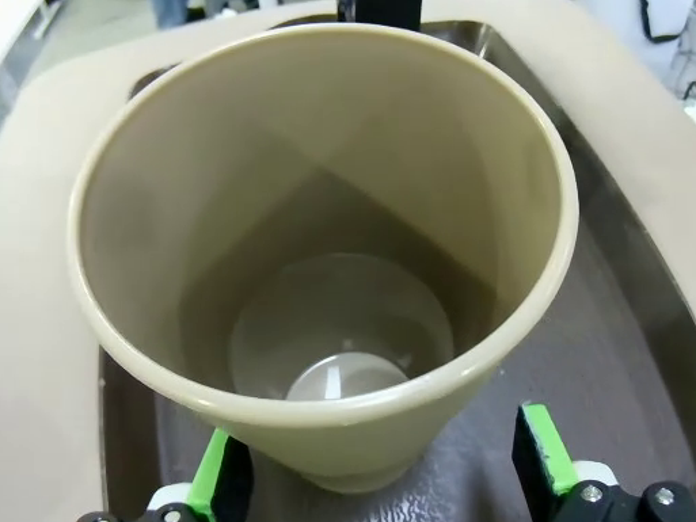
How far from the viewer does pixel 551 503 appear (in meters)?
0.09

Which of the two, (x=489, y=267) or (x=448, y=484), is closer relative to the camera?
(x=489, y=267)

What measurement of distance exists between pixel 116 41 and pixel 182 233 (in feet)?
8.84

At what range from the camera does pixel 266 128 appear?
10.6cm

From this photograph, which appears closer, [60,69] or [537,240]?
[537,240]

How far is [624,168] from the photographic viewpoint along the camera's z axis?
0.990 feet

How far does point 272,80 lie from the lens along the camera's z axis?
97mm

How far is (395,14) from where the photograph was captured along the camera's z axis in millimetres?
205

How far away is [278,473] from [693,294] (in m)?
0.25

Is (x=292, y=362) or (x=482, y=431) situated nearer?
(x=292, y=362)

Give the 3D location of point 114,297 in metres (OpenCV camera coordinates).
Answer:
(-0.040, 0.006, 0.078)

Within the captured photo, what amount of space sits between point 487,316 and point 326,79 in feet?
0.22

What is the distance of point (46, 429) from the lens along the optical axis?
21.2 centimetres

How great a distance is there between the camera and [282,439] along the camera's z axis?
64 millimetres

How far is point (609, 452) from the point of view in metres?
0.20

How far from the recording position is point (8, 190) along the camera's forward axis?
313mm

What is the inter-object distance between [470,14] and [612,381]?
0.36m

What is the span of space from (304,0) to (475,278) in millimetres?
2421

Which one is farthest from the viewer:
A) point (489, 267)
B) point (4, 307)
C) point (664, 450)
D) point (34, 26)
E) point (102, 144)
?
point (34, 26)

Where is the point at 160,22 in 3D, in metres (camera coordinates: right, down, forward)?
(-0.860, -1.102, 1.978)

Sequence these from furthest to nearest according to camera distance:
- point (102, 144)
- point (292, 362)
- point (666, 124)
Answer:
1. point (666, 124)
2. point (292, 362)
3. point (102, 144)

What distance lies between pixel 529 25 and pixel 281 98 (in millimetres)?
410

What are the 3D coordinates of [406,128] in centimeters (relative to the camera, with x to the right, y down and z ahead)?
(1.3, -2.9, 10.6)
